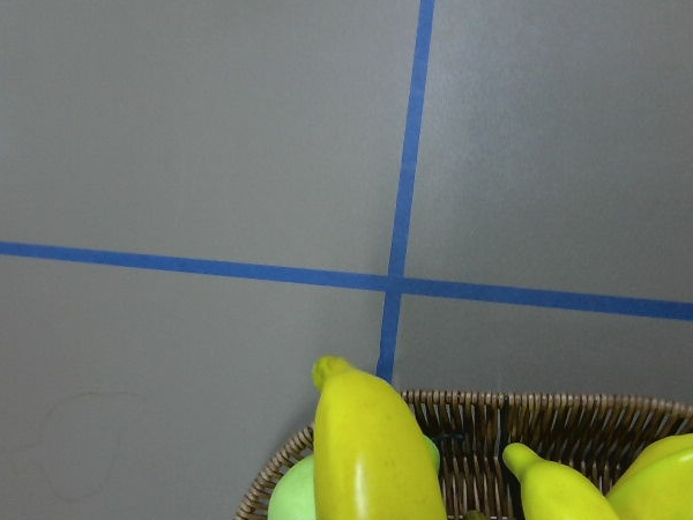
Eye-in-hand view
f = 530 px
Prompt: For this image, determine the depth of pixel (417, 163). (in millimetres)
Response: About 349 millimetres.

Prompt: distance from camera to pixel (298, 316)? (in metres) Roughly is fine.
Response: About 0.34 metres.

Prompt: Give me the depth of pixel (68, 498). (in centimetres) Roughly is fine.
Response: About 35 centimetres.

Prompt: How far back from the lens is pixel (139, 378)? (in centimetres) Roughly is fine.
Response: About 36 centimetres.

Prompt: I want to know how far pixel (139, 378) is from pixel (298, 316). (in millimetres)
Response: About 117 millimetres.

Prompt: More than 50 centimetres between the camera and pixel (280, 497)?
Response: Nope.

